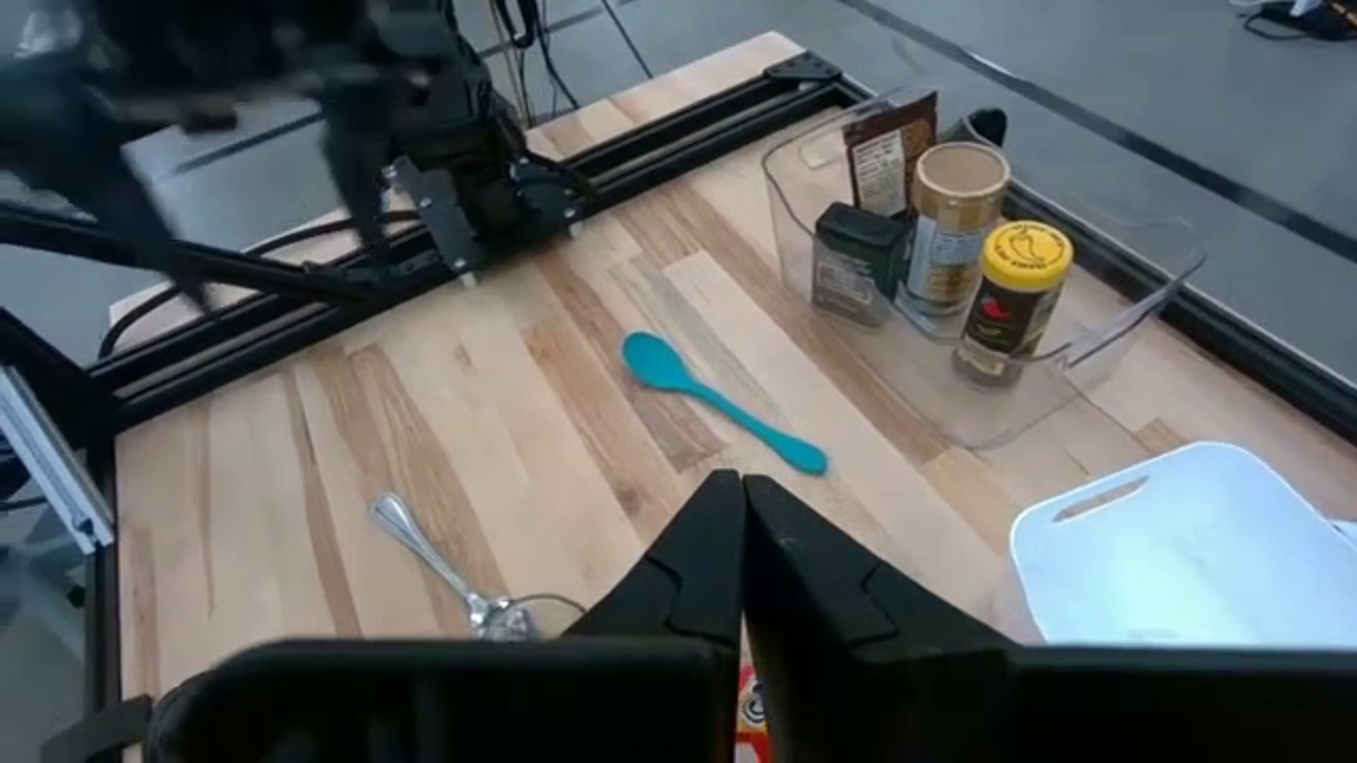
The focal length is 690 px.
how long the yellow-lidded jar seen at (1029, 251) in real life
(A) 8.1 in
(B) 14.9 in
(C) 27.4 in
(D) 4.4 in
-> D
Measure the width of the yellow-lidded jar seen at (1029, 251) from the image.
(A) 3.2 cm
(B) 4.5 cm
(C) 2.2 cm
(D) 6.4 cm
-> B
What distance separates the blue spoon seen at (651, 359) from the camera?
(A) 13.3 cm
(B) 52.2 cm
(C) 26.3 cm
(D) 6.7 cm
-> B
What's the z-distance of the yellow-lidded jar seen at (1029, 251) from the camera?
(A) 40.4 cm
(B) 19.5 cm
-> A
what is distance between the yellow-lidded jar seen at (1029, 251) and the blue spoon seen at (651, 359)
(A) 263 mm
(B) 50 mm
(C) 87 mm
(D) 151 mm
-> A
